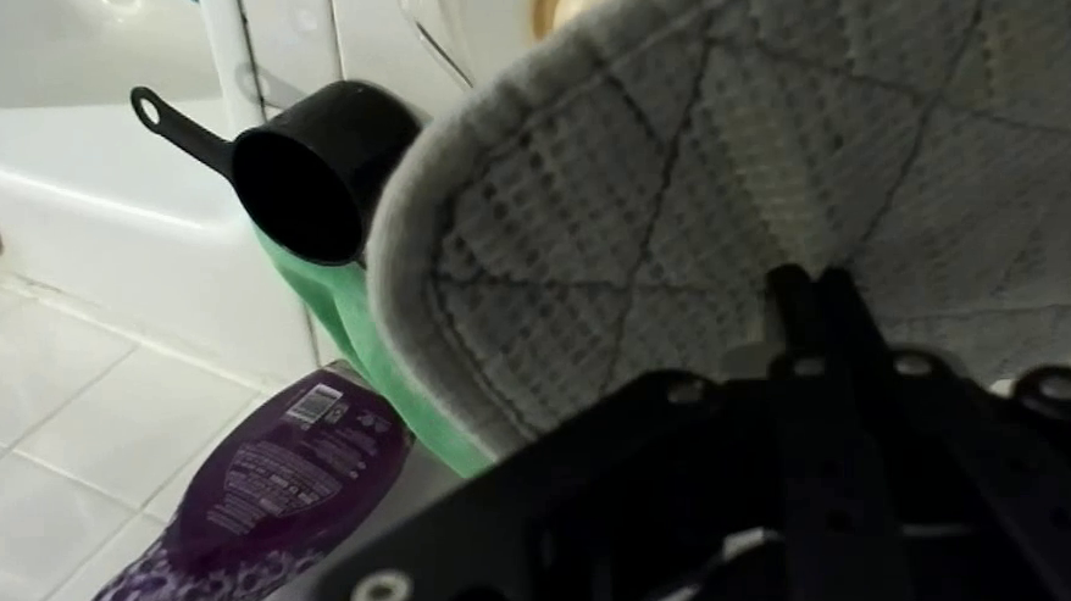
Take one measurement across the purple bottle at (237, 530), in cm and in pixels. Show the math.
Physical size ≈ 7.9 cm
Opposite edges: (190, 483), (288, 581)
Size in pixels = sqrt((288 - 190)^2 + (581 - 483)^2) = 139 px
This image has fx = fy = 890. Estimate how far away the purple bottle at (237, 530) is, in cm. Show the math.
Depth = focal length * physical size / size in pixels = 890 * 7.9 / 139 = 50.6 cm
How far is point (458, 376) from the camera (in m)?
0.14
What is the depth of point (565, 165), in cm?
13.0
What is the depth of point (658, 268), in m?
0.15
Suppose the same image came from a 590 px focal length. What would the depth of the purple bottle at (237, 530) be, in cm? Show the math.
Depth = focal length * physical size / size in pixels = 590 * 7.9 / 139 = 33.5 cm
